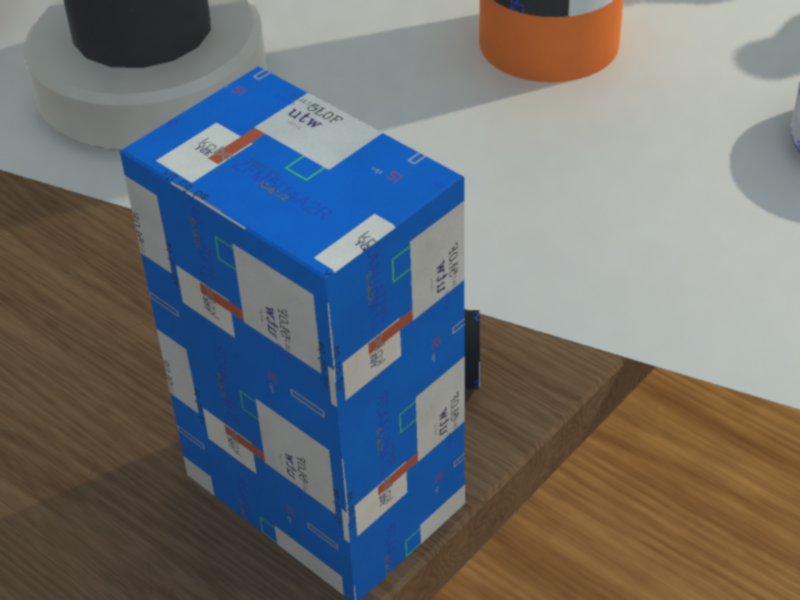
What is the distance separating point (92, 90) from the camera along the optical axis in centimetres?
70.7

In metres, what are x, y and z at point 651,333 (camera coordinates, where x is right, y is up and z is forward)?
(0.108, -0.014, 0.624)

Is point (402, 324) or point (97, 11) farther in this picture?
point (97, 11)

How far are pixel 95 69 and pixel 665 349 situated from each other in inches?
12.39

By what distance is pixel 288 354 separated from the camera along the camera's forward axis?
0.458 metres

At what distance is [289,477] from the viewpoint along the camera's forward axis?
20.01 inches

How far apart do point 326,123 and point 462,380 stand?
0.106 meters

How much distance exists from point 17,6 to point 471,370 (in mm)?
400

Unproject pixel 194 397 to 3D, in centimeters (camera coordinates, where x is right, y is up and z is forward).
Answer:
(-7.5, -3.6, 52.8)

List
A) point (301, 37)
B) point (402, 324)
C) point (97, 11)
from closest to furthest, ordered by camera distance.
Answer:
point (402, 324), point (97, 11), point (301, 37)

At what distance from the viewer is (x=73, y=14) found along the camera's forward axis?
2.342ft

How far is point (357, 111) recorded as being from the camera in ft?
2.449

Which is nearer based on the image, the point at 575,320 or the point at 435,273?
the point at 435,273

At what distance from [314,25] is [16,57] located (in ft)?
0.538

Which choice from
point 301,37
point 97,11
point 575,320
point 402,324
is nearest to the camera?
point 402,324

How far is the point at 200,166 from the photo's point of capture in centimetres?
45.4

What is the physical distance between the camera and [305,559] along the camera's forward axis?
0.538m

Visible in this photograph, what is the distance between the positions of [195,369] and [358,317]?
98 millimetres

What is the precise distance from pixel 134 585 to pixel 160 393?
0.317 ft

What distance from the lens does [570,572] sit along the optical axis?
4.497 feet

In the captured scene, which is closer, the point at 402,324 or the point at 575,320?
the point at 402,324

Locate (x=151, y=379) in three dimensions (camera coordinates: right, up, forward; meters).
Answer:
(-0.105, -0.034, 0.614)

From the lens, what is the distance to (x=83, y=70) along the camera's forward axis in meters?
0.720
